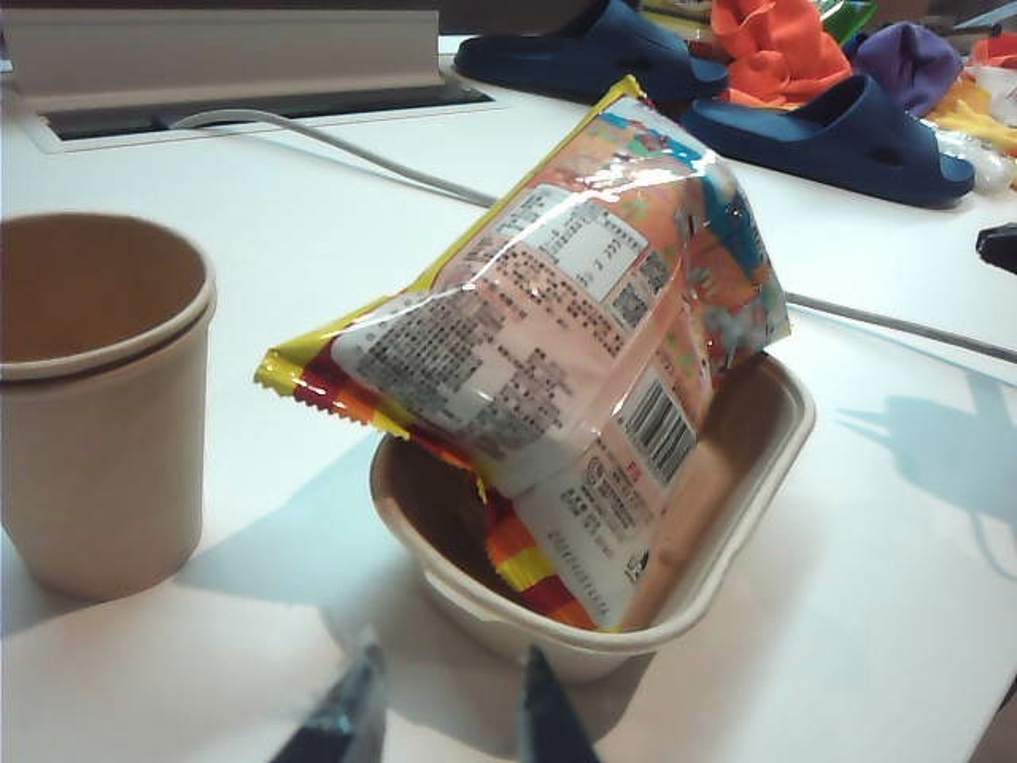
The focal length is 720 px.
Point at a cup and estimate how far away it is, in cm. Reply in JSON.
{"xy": [96, 415], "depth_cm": 17.4}
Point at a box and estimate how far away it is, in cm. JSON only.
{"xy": [792, 418], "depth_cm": 28.8}
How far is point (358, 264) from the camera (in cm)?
41.1
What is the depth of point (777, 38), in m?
0.798
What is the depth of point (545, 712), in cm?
8.3
